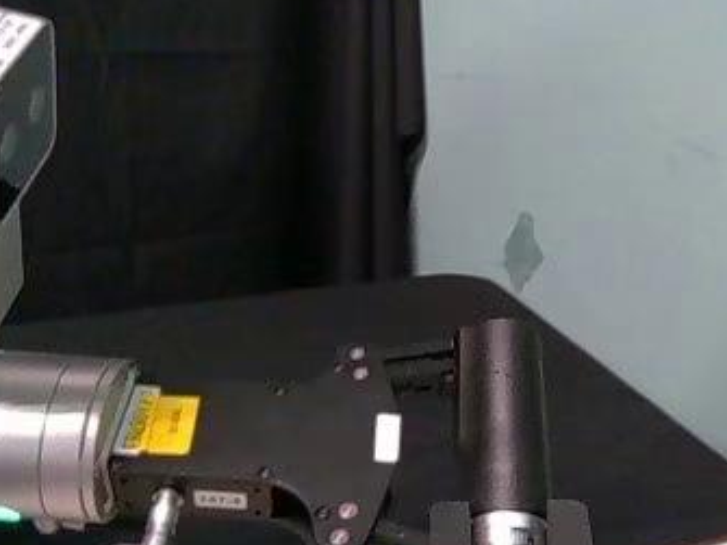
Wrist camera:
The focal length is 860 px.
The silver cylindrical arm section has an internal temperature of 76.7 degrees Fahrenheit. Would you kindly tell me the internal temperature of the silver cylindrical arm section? Its internal temperature is 76.7 degrees Fahrenheit.
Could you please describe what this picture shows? A black robotic gripper attached to a silver cylindrical arm section reaches over a dark surface, with black fabric hanging behind it and a pale grey-blue area to the right.
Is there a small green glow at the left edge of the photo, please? Yes, a small green glow is visible at the left edge, near the bottom.
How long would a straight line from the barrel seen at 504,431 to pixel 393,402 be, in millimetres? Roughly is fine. 145 millimetres
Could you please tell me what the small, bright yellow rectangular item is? A yellow label
